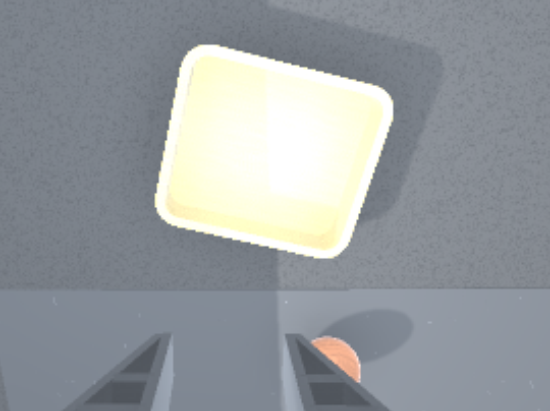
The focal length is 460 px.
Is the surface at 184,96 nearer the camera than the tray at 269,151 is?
Yes
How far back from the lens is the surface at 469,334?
35.2 cm
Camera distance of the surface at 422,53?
28.5 cm
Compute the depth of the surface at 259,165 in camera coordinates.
29.5 cm
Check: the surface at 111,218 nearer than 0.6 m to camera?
Yes
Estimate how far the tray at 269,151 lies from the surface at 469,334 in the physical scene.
20.3 cm
